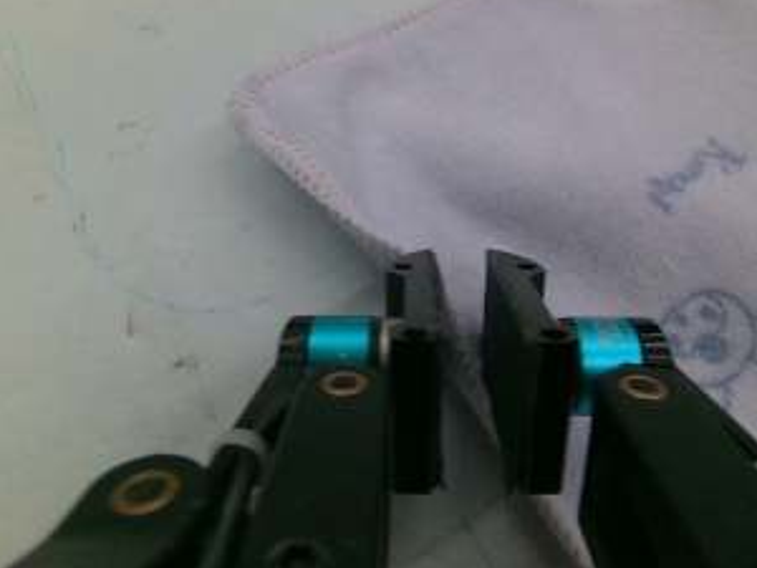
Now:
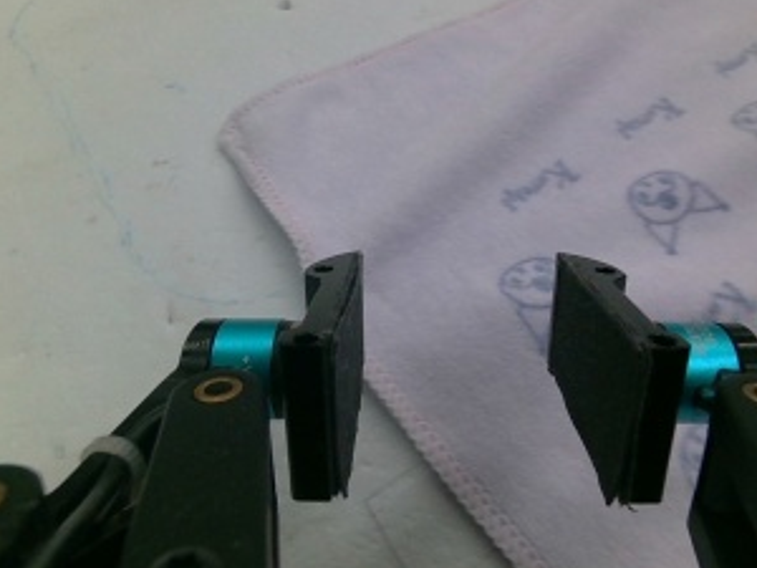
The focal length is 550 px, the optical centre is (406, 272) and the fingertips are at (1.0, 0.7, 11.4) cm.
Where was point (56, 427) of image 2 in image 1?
out of view
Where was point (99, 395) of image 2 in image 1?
[34, 430]
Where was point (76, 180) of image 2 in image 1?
[23, 145]
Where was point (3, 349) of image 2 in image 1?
out of view
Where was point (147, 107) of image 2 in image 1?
[116, 54]
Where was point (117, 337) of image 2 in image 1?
[61, 352]
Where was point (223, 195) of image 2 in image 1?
[203, 168]
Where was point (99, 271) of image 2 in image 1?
[44, 265]
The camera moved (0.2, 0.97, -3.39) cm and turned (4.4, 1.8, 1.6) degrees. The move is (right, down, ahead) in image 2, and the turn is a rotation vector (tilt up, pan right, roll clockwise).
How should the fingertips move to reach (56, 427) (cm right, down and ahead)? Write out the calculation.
Match in image 1: out of view, so can't triangulate
Depth ≈ 12.6 cm
Right of the camera = (x - centre x) * depth / focal length = (56 - 406) * 12.6 / 550 = -8.0 cm
Down from the camera = (y - centre y) * depth / focal length = (427 - 272) * 12.6 / 550 = 3.6 cm
From the fingertips = (right, down, depth) - fingertips = (-8.0, 3.6, 12.6) - (1.0, 0.7, 11.4) = (-9.0, 2.9, 1.2) cm
If I closed now, would that point be between the fingertips? no
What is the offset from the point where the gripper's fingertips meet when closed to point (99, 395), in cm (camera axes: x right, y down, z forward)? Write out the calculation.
Match in image 1: (34, 430)
Lens distortion: small
Corrected for the turn = (34, 430) rotated by (-4.4, -1.8, -1.6) degrees = (3, 492)
Parallax in y = 492 - 395 = 97 px
Pixels from centre = 492 - 272 = 220 px
Depth = (focal length * move down - pixels from centre * move ahead) / parallax = (550 * 0.97 - 220 * (-3.39)) / 97 = (533.5 - (-745.8)) / 97 = 1279.3 / 97 = 13.2 cm
Right of the camera = (x - centre x) * depth / focal length = (99 - 406) * 13.2 / 550 = -7.4 cm
Down from the camera = (y - centre y) * depth / focal length = (395 - 272) * 13.2 / 550 = 3.0 cm
From the fingertips = (right, down, depth) - fingertips = (-7.4, 3.0, 13.2) - (1.0, 0.7, 11.4) = (-8.4, 2.3, 1.8) cm
If I closed now, would that point be between the fingertips? no
